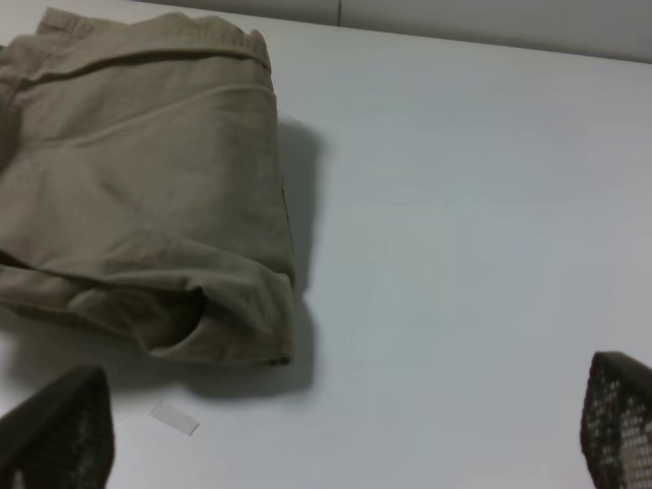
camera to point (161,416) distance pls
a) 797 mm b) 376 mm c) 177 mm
b

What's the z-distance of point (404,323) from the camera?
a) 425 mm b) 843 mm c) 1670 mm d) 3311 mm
a

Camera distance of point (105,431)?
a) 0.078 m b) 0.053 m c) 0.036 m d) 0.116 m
d

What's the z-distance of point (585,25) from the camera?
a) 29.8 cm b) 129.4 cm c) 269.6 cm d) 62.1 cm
d

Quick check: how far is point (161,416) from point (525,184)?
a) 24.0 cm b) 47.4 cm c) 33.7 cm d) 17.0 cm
c

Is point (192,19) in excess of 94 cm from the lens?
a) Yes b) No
b

